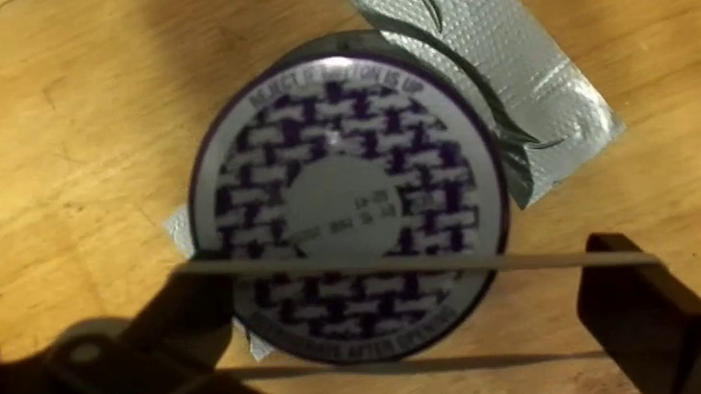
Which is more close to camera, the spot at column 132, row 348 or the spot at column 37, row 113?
the spot at column 132, row 348
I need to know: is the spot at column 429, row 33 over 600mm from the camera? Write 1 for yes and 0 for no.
0
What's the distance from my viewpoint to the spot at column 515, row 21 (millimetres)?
275mm
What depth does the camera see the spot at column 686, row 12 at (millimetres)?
273mm
